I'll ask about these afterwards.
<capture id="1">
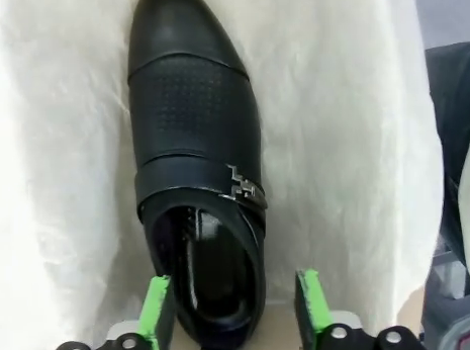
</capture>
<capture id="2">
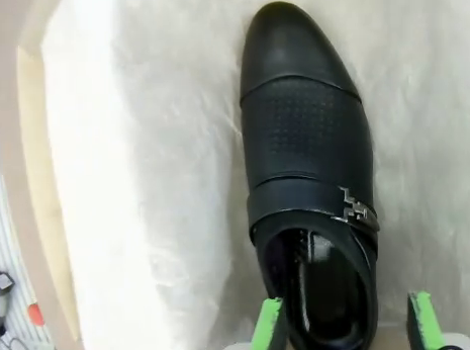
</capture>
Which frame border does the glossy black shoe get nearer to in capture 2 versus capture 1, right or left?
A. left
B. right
B
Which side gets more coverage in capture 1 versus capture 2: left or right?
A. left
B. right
B
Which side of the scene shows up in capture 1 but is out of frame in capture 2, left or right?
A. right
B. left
A
